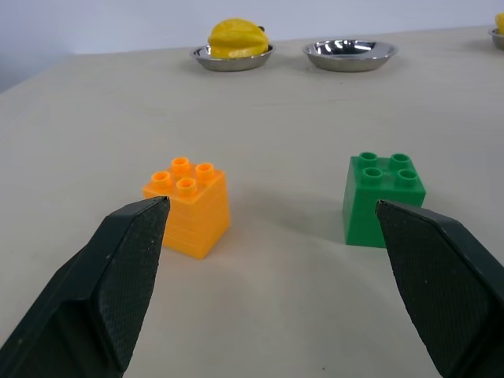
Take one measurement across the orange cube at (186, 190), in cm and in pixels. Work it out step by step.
Real span ~ 5.5 cm
Edges: (174, 159), (210, 249)
Span in pixels = sqrt((210 - 174)**2 + (249 - 159)**2) = 97 px
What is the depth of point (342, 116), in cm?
32.0
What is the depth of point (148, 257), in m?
0.083
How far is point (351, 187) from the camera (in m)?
0.171
